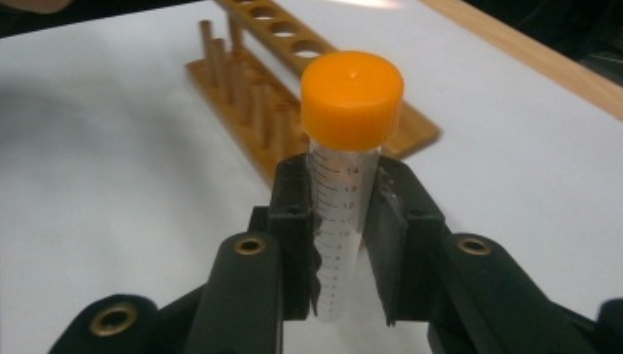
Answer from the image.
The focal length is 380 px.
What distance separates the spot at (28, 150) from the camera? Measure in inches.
11.6 in
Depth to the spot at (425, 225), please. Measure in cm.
7.3 cm
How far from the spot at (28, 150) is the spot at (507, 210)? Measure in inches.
14.7 in
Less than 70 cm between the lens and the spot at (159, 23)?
yes
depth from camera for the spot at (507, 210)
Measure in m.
0.280 m
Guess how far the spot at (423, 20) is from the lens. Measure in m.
0.473 m
